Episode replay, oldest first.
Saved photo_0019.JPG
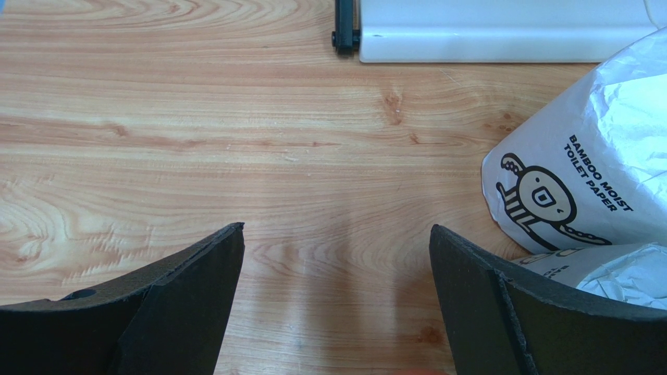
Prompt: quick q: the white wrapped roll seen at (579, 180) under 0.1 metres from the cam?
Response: no

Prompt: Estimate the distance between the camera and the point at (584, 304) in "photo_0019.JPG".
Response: 0.068 metres

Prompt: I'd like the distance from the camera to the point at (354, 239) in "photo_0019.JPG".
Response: 0.241 metres

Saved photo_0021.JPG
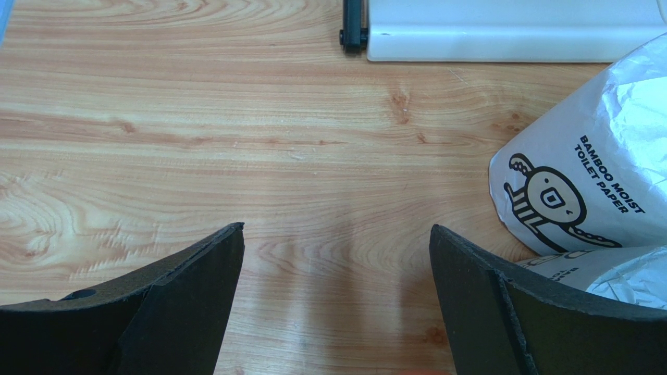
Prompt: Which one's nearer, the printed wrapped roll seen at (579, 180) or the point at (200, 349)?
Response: the point at (200, 349)

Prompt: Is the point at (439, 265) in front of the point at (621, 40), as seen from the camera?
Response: yes

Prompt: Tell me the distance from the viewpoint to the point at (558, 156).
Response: 0.173 metres

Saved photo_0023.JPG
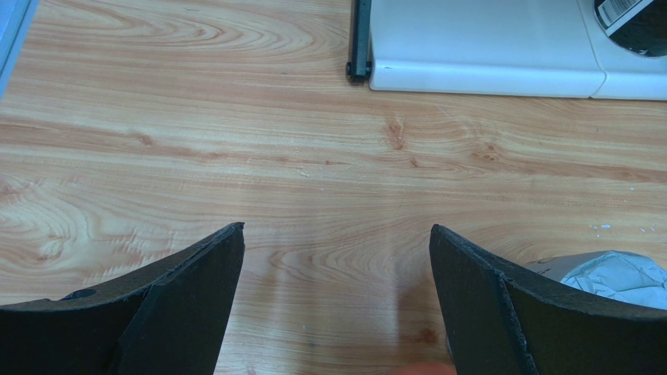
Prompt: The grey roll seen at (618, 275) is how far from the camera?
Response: 0.169 metres

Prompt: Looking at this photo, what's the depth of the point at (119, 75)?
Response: 0.287 metres

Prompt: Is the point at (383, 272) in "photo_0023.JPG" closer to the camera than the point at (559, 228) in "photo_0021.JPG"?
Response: no

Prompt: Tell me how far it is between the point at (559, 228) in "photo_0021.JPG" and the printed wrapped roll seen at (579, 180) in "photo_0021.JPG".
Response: 0.040 metres

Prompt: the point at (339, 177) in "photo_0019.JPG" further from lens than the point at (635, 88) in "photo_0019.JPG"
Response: yes

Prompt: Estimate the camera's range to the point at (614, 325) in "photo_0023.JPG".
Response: 0.052 metres

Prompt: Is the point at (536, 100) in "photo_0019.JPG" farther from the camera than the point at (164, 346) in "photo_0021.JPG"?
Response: yes

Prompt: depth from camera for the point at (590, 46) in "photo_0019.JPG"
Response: 0.258 metres

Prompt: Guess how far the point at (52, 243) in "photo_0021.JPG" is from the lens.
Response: 0.235 metres

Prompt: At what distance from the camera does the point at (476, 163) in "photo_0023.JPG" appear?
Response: 0.308 metres

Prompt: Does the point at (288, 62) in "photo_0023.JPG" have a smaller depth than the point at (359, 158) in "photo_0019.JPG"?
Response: no

